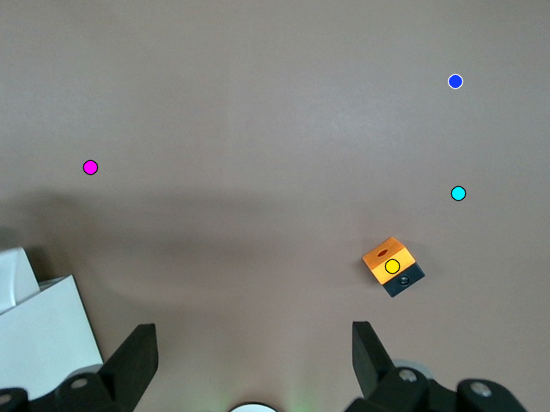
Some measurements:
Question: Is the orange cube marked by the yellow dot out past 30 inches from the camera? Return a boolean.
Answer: false

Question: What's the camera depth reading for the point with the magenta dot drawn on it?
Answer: Roughly 25.3 inches from the viewpoint.

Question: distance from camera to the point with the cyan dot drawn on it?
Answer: Looks like 24.5 inches.

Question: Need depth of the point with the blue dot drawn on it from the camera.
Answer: Maybe 23.2 inches.

